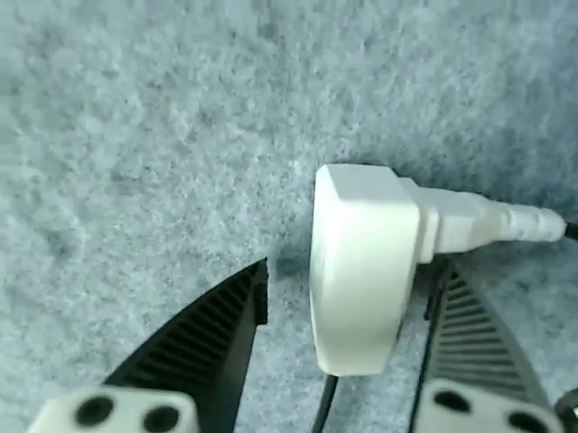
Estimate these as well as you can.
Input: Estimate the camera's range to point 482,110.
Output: Close to 0.10 m.
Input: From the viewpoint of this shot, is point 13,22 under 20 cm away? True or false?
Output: True.
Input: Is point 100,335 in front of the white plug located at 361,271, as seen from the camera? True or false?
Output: False.
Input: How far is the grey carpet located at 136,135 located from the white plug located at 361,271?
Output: The distance is about 0.06 m.
